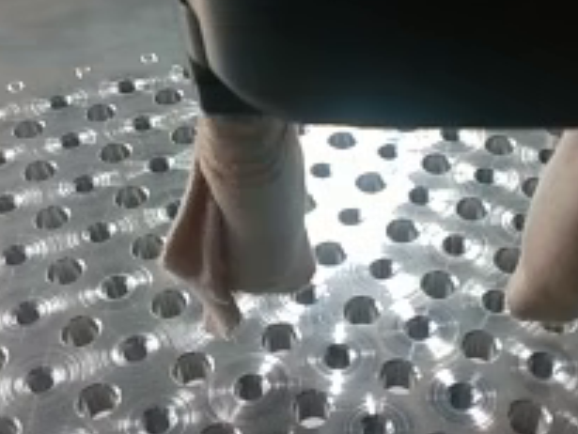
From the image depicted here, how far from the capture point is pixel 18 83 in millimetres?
271

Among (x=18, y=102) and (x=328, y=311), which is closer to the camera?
(x=328, y=311)

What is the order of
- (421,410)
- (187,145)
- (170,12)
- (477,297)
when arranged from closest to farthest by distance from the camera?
1. (421,410)
2. (477,297)
3. (187,145)
4. (170,12)

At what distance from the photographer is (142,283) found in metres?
0.208

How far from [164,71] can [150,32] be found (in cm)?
2.4

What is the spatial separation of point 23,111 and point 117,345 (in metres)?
0.097

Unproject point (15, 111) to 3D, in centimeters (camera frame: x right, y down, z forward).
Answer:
(-7.9, -3.1, 26.0)

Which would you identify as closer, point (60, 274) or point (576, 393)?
point (576, 393)

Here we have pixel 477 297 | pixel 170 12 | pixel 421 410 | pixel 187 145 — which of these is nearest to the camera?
pixel 421 410

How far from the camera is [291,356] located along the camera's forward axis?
0.189 m

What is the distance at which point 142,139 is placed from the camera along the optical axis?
24.8cm

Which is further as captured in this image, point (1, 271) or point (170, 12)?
point (170, 12)

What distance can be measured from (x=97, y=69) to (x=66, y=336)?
0.107m

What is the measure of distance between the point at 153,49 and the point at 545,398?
0.171 meters

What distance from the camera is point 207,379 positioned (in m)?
0.186

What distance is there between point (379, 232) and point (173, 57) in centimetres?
10.2

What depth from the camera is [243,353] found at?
19.0cm

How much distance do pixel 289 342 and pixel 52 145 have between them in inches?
3.94

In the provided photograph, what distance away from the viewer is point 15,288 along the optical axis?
0.209 meters

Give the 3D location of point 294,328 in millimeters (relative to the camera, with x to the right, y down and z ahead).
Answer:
(1, 25, 195)

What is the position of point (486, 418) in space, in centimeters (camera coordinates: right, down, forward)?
(4.0, 4.2, 17.3)

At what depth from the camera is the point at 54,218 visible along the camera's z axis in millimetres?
228

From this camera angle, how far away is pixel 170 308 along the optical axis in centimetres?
20.2
